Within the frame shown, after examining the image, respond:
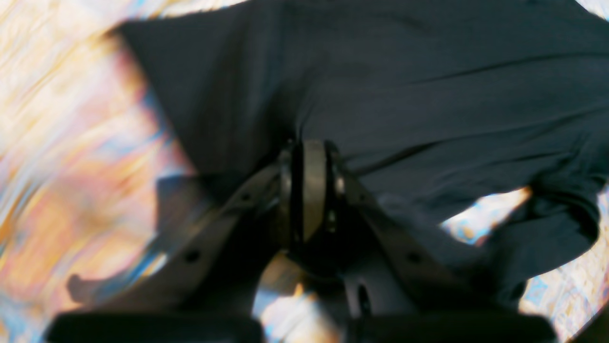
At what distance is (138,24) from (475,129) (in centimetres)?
23.8

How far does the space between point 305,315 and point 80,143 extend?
0.564 feet

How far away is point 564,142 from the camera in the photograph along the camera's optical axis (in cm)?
21.7

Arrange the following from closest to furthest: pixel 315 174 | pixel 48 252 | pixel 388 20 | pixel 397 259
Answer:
pixel 397 259 < pixel 315 174 < pixel 48 252 < pixel 388 20

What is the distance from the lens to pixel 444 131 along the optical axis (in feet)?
0.635

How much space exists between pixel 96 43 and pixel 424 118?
0.211 meters

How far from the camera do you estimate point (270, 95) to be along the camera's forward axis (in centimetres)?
15.7

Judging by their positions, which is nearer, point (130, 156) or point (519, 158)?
point (130, 156)

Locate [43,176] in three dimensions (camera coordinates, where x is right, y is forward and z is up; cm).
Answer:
(-14.2, 13.5, -0.1)

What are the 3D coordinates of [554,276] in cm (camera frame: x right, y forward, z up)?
(20.7, 21.4, -8.6)

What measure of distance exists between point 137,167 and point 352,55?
0.504 feet

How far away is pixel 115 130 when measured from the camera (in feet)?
0.472

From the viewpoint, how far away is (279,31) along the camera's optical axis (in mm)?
163

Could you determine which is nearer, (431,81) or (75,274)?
(75,274)

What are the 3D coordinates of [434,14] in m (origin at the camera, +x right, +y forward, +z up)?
(0.095, 0.195, 0.122)

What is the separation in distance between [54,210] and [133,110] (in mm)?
67

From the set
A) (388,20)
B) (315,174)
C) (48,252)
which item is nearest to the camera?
(315,174)

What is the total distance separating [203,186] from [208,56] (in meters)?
0.079

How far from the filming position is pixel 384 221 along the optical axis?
0.074 meters

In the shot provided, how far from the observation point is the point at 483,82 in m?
0.206

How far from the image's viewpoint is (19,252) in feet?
0.435

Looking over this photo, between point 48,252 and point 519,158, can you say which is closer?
point 48,252

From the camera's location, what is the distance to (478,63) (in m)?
0.205
